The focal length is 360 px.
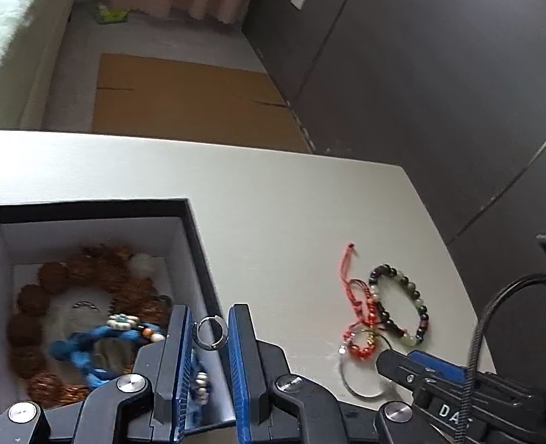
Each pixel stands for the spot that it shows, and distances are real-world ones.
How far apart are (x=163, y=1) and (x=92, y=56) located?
1.470 feet

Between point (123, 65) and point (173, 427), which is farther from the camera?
point (123, 65)

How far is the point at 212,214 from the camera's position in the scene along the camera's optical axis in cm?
25.4

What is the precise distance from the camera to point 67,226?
0.156 metres

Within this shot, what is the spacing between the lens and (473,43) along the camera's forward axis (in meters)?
0.593

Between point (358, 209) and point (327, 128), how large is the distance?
78.6 centimetres

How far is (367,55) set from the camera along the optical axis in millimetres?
879

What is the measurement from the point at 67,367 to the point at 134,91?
3.358ft

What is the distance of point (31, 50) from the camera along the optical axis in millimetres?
433

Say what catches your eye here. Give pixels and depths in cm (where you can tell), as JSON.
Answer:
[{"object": "small silver ring", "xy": [210, 333]}, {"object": "black jewelry box", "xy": [89, 210], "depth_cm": 15.7}]

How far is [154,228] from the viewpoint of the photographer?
18.1 centimetres

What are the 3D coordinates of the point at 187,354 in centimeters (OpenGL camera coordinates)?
(-2.3, -3.7, -9.1)

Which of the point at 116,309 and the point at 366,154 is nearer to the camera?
the point at 116,309

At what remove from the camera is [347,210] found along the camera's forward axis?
0.318m

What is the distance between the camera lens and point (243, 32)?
5.081 feet

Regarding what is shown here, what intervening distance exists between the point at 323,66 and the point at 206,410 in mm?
1098

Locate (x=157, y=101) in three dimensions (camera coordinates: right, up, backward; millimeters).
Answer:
(-340, 368, -994)

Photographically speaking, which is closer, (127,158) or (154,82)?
(127,158)
